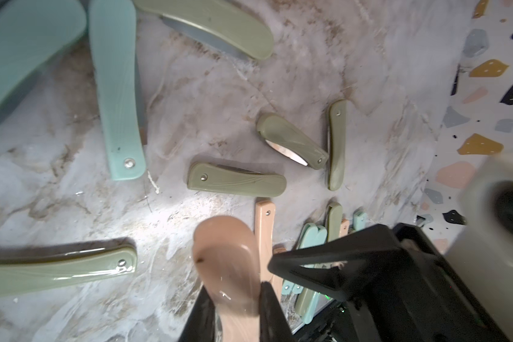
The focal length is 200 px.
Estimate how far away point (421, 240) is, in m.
0.135
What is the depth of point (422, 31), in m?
0.253
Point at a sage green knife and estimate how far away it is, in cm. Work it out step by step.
Location: (209, 178)
Edge pixels: (235, 194), (238, 169)
Size in the image = √((238 − 235)² + (194 − 169)²) = 25 px
Actual size ≈ 2.1 cm
Distance = focal length × actual size ÷ size in the image = 200 × 2.1 ÷ 25 = 16.8 cm
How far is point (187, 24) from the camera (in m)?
0.124
